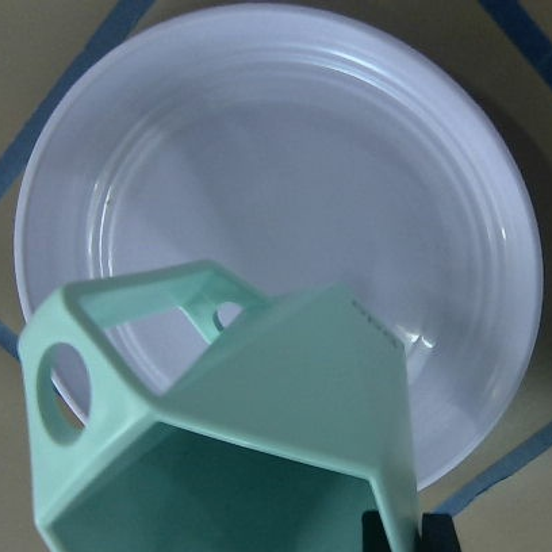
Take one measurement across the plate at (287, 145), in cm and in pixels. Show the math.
Real size ≈ 18.8 cm
Opposite edges: (55, 110), (537, 318)
Apparent size = √((537 - 55)² + (318 - 110)²) = 525 px
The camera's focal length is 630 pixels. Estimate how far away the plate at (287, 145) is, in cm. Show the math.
Distance from the camera = focal length × real size / apparent size = 630 × 18.8 / 525 = 22.6 cm
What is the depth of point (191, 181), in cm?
24.6
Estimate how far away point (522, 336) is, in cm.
23.9
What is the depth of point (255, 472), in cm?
19.9
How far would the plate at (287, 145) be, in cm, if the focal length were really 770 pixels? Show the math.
Distance from the camera = focal length × real size / apparent size = 770 × 18.8 / 525 = 27.6 cm
